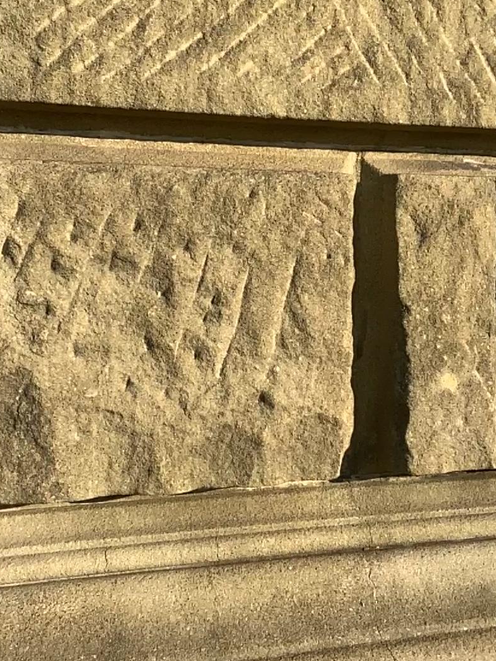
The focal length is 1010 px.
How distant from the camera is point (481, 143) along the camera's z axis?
1541mm

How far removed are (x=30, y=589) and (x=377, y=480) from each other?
0.54 m

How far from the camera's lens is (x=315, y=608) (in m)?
1.43

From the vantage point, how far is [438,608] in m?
1.47

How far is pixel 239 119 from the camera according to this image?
1403mm

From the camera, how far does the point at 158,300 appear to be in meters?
1.33

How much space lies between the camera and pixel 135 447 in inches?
52.7

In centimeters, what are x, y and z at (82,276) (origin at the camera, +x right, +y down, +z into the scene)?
(-21, -7, 130)

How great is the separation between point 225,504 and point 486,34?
78cm

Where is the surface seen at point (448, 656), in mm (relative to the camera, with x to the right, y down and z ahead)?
(281, 456, 1421)

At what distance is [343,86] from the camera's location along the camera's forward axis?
137 centimetres

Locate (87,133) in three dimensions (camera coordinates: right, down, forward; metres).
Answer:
(-0.21, -0.26, 1.34)

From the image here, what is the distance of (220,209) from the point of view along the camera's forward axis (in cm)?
135

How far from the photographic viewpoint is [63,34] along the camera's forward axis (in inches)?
49.3

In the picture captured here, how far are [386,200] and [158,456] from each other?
0.48 metres
